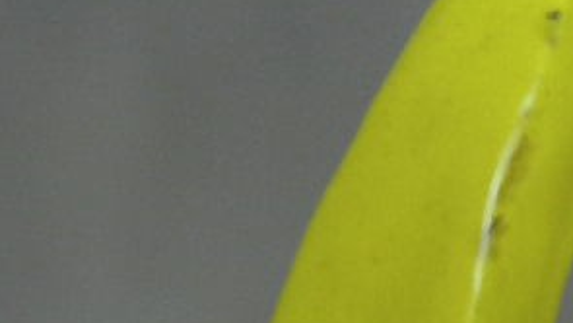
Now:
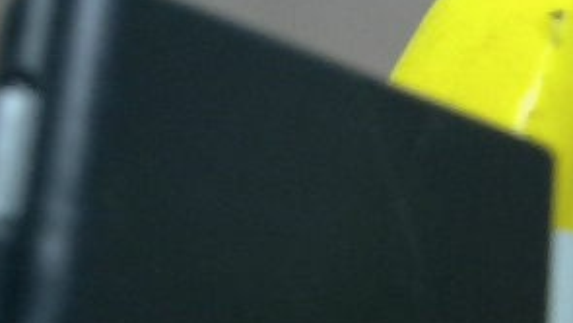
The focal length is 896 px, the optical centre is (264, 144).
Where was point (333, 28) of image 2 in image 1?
out of view
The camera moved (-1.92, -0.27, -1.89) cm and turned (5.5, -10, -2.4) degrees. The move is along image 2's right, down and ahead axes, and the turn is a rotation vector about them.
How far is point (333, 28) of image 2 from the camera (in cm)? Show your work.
In image 1: out of view, so can't triangulate
Estimated depth ≈ 47.1 cm
